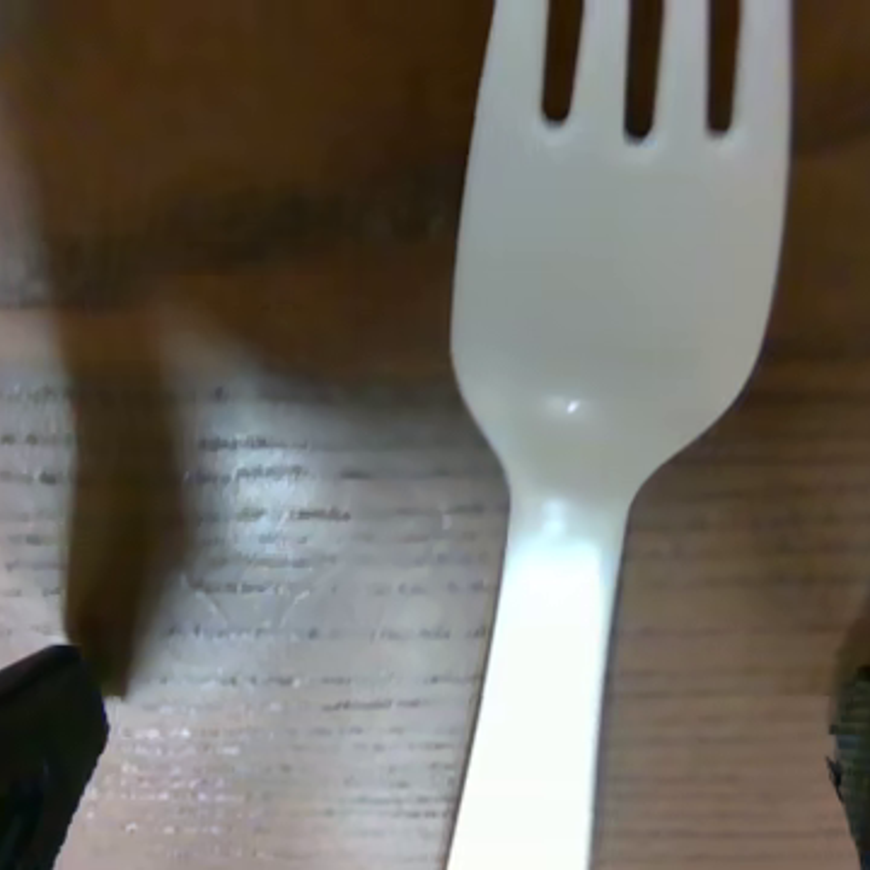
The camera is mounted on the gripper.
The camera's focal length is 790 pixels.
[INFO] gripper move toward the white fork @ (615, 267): right: 1.4 cm, up: 5.5 cm, forward: 0.1 cm
